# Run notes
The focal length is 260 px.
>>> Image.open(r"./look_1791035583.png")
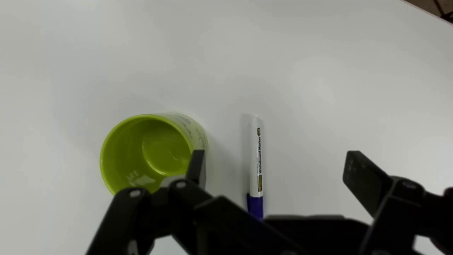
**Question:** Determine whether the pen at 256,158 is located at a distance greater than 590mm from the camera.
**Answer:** No.

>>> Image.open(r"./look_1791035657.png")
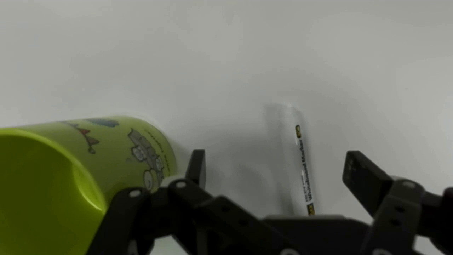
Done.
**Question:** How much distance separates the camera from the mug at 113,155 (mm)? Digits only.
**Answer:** 136

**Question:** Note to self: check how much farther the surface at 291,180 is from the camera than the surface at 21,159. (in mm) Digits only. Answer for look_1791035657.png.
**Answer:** 34

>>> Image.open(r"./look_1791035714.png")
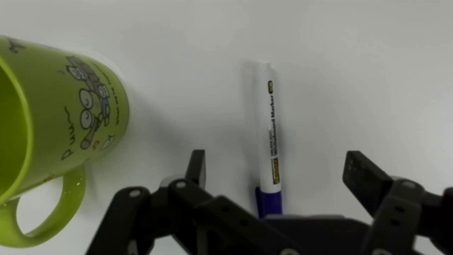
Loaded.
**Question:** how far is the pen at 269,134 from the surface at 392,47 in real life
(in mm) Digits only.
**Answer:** 107

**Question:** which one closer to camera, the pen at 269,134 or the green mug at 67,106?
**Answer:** green mug

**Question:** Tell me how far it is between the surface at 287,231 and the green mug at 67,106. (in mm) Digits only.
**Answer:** 118

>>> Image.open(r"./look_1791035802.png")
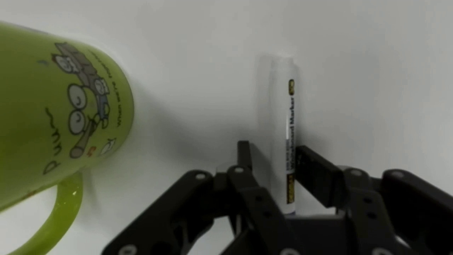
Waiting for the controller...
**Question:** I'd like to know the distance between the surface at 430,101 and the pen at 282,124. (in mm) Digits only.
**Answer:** 87

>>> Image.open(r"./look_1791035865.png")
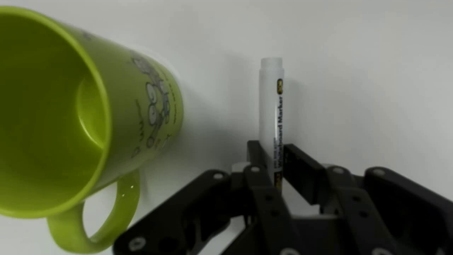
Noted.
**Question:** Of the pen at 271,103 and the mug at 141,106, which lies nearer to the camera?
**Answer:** mug

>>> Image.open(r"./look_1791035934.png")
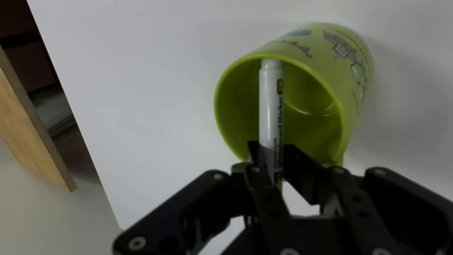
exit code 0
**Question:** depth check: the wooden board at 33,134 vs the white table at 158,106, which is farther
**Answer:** wooden board

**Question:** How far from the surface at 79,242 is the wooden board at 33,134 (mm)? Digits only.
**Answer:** 429

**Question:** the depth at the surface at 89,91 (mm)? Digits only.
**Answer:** 452

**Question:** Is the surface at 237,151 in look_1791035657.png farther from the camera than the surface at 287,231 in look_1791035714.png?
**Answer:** Yes.

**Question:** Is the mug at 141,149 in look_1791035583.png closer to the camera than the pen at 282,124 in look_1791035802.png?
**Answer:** No.

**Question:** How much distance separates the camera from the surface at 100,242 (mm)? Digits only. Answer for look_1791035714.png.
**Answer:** 82

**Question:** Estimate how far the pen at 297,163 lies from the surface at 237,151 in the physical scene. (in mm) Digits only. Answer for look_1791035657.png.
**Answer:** 45

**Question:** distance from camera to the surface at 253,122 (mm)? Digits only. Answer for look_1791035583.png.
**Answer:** 305

